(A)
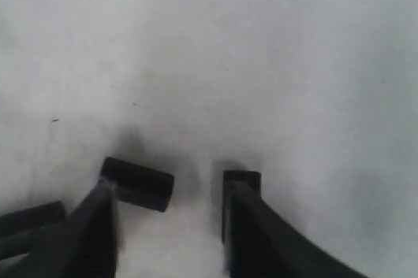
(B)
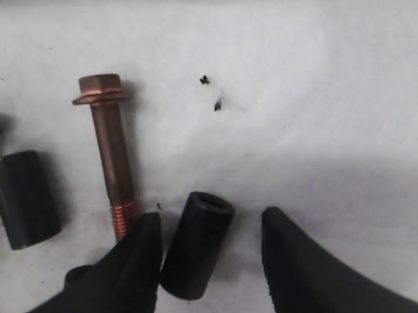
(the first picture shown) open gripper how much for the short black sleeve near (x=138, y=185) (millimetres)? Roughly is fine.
18
